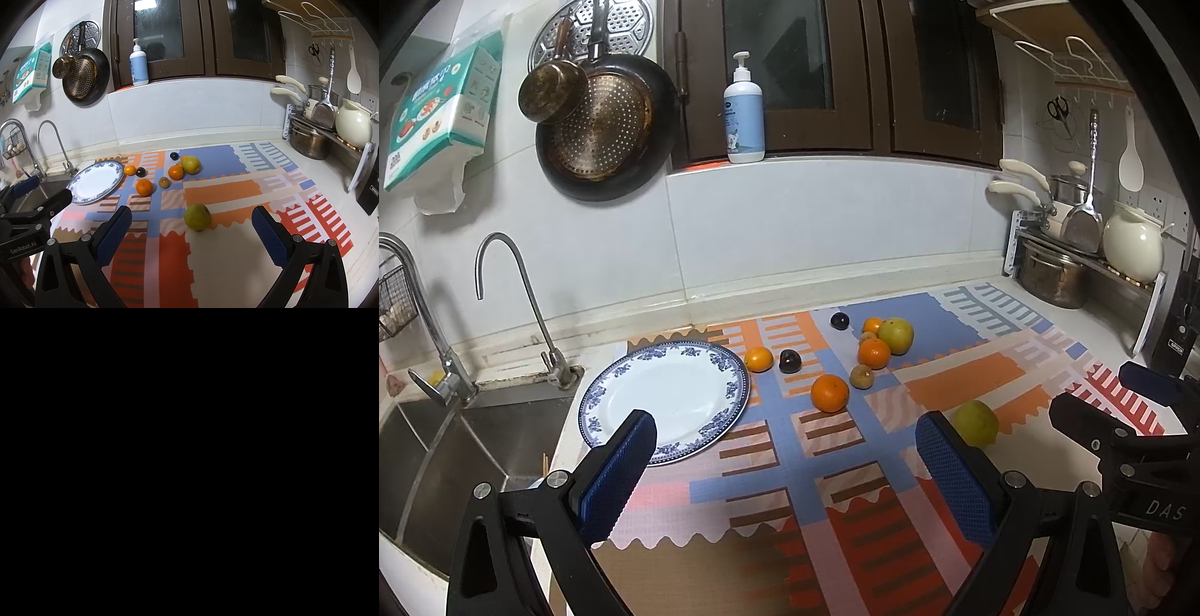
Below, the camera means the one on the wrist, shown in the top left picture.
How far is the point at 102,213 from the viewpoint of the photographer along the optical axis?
0.283 metres

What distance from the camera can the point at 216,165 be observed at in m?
0.427

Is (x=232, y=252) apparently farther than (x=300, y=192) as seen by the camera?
No

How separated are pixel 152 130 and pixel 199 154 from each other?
0.652ft

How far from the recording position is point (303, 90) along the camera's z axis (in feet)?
1.224

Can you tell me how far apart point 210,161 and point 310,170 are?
34.6 cm

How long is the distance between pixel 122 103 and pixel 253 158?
49.1cm

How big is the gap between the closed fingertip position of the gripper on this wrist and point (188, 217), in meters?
0.123

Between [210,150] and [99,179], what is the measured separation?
15.36 inches

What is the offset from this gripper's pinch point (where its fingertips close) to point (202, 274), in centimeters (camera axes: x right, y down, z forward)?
(1.6, 13.4, 4.6)

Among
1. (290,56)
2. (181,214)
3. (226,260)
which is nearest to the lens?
(226,260)

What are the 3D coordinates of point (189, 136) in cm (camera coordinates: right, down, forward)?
(-0.9, -9.9, 53.3)

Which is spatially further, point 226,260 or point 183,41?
point 183,41

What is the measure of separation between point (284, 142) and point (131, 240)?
660 mm

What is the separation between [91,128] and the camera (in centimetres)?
47.6

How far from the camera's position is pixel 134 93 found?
0.437 meters

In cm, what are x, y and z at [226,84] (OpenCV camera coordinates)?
(12.5, -27.9, 45.6)

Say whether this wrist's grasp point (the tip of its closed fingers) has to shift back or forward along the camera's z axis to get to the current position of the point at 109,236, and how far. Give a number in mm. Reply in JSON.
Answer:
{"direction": "back", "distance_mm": 59}

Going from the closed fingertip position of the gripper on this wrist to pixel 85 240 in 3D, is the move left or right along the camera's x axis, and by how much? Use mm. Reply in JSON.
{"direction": "left", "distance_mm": 61}

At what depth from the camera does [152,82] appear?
0.468 metres

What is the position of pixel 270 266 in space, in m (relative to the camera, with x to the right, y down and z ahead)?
(0.127, 0.168, 0.166)

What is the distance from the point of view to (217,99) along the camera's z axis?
0.483 meters

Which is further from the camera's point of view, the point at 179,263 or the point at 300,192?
the point at 300,192

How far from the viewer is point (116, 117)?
472 millimetres

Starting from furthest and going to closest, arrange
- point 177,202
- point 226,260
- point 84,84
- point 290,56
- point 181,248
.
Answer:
point 290,56, point 84,84, point 177,202, point 181,248, point 226,260

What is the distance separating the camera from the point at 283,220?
24.0 centimetres

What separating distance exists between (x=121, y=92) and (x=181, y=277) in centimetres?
54.5
